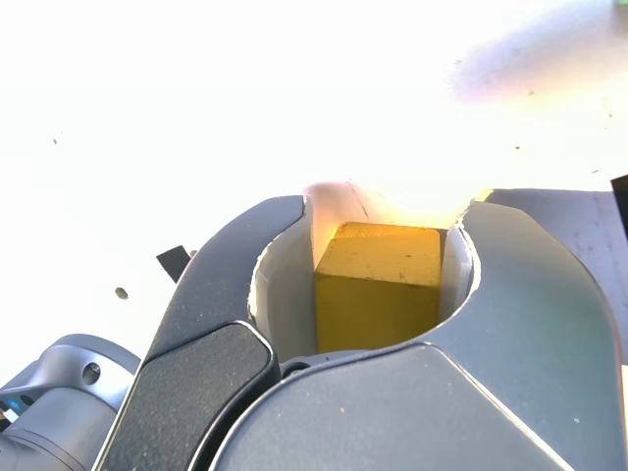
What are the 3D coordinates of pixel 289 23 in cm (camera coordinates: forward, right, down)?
(13.1, -0.7, -7.4)

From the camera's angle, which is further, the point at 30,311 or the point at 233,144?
the point at 30,311

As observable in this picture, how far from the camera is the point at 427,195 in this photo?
0.146 meters

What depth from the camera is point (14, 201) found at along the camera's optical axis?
208mm

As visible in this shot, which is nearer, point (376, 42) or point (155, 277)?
point (376, 42)

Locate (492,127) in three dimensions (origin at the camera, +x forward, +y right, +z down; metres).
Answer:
(0.129, 0.061, -0.037)

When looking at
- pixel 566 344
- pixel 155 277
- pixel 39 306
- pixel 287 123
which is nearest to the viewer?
pixel 566 344

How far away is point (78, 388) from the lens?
9.44 inches

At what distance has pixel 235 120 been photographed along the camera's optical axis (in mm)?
153

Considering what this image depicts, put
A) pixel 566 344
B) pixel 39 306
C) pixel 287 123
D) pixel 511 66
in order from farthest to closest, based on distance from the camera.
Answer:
pixel 39 306 → pixel 287 123 → pixel 511 66 → pixel 566 344

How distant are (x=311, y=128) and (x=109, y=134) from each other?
3.75 inches

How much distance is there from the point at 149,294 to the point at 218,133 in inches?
4.26

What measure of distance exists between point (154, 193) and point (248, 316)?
128mm

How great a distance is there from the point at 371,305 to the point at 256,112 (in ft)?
0.281

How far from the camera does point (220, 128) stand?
0.157 metres

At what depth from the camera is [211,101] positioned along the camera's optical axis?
0.500 ft

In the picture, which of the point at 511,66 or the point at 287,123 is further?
the point at 287,123

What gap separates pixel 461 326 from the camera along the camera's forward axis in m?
0.065

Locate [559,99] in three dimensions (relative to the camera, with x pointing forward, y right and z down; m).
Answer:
(0.120, 0.079, -0.043)

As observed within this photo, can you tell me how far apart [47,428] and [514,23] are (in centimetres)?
29.1

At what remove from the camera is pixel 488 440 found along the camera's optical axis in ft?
0.164

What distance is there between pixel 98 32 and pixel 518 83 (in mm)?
158

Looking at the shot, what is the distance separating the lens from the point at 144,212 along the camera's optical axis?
0.188 metres
